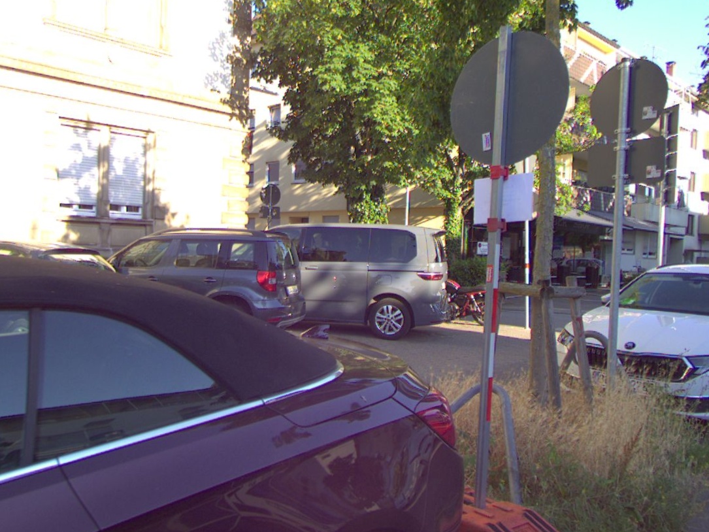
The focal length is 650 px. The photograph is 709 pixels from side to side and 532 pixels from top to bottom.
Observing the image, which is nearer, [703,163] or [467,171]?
[467,171]

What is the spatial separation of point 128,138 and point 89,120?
1021mm

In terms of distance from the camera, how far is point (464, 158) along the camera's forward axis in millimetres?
22472

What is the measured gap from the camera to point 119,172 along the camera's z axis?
13316 mm

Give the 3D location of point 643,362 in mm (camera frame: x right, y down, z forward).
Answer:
(2453, 806, 6166)

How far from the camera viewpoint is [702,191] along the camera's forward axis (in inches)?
1905

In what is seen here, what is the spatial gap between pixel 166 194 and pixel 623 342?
10.3 m

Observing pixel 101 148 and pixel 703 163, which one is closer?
pixel 101 148

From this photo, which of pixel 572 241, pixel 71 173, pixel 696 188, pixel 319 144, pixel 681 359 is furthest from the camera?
pixel 696 188

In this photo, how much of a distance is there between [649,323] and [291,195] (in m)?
25.7

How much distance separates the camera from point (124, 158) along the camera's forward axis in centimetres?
1338

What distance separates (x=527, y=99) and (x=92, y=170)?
11.5 m

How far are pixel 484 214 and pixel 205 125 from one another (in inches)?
496

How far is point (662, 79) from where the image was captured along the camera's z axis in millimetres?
5263

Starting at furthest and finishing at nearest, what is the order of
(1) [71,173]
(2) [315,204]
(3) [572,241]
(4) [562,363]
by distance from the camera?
(3) [572,241] > (2) [315,204] > (1) [71,173] > (4) [562,363]

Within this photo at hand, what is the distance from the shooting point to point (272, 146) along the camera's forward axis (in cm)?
3211

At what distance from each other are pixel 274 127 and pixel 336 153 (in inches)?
97.9

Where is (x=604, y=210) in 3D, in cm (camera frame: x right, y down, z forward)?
(1017, -223, 2929)

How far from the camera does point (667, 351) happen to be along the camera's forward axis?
20.2 feet

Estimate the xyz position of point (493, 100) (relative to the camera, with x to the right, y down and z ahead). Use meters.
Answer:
(0.64, -0.76, 3.25)

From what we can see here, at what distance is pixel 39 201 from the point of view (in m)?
11.7

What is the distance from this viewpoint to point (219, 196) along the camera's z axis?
15.1m

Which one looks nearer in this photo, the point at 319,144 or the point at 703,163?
the point at 319,144
